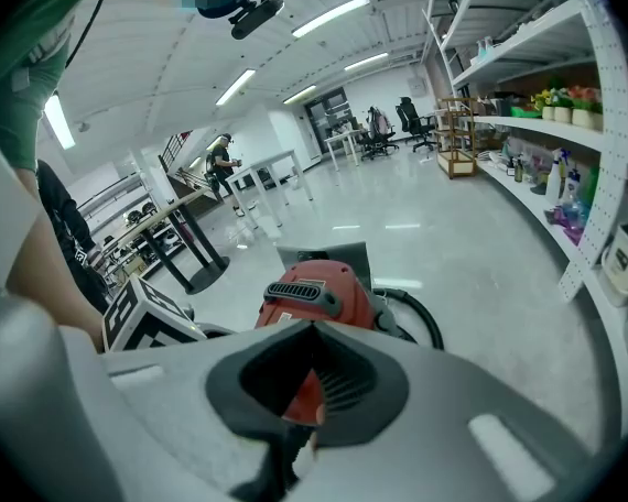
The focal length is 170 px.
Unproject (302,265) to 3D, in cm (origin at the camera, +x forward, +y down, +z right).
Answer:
(35.4, 3.2, -2.5)

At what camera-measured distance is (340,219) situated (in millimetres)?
1468

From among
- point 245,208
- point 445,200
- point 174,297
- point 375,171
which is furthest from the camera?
point 375,171

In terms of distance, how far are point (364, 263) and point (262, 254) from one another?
121.0cm

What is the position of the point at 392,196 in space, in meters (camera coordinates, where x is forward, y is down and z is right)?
(1.463, -0.522, 0.767)

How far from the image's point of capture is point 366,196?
1.687m

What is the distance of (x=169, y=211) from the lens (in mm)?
966

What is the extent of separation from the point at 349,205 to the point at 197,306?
1683 mm

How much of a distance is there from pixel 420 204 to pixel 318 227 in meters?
0.895

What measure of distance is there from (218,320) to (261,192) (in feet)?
4.176

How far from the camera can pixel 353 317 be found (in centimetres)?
24.4

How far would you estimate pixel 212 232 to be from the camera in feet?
10.075

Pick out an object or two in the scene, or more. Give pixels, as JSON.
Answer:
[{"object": "vacuum", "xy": [317, 286]}]

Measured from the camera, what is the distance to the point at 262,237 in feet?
6.012

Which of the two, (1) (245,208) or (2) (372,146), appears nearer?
(1) (245,208)

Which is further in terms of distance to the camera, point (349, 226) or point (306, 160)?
point (306, 160)

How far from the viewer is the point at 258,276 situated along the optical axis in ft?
3.980

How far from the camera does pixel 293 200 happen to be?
2617 mm
